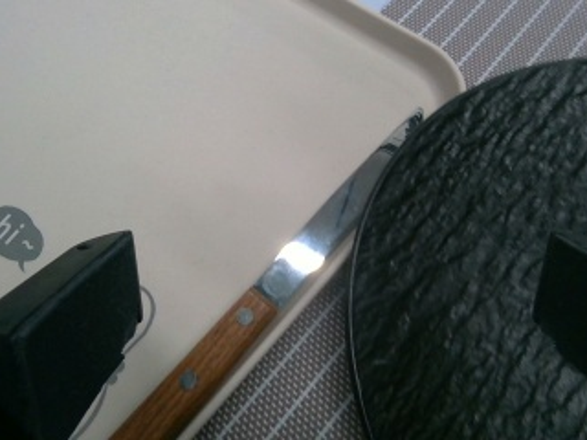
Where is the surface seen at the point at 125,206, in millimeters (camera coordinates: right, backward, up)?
(-72, -171, 6)

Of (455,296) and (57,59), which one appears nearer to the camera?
(455,296)

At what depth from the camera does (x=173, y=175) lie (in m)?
0.18

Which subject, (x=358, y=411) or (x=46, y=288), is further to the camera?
(x=358, y=411)

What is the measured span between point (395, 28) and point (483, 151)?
76mm

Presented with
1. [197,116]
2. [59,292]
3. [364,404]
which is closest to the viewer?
[59,292]

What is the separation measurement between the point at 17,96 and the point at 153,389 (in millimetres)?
159

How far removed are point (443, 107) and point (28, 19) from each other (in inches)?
8.72

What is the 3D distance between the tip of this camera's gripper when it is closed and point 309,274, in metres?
0.04

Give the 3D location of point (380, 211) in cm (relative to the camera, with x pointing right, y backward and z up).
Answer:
(3.1, -14.0, 0.3)

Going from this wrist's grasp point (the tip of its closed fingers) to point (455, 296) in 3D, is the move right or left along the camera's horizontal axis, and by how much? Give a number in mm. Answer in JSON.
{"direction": "right", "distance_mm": 45}

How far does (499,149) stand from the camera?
0.501 feet

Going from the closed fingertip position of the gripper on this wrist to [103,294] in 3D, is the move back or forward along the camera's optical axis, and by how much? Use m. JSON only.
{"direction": "back", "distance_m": 0.037}

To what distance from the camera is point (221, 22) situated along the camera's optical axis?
208 millimetres

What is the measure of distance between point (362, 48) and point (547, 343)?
0.492ft

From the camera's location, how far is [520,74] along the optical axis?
157mm

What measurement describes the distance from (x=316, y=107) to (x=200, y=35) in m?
0.07

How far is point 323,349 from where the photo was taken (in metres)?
0.15

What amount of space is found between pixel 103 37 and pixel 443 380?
0.22m

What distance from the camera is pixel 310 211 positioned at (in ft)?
0.55

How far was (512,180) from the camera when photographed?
0.15 metres

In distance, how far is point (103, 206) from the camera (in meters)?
0.17

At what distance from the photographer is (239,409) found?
140mm

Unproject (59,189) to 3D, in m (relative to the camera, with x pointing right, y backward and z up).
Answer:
(-0.103, -0.176, 0.013)

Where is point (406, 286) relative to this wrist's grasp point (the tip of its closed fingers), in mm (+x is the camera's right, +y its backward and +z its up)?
(28, -22, -16)

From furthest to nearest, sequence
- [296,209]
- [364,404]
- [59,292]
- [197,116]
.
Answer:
1. [197,116]
2. [296,209]
3. [364,404]
4. [59,292]
